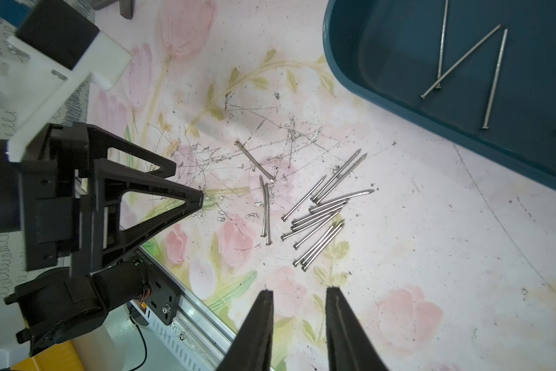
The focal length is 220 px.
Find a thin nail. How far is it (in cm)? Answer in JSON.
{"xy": [240, 145], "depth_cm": 29.2}
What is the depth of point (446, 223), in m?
0.199
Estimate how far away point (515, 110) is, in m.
0.169
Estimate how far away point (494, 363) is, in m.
0.193
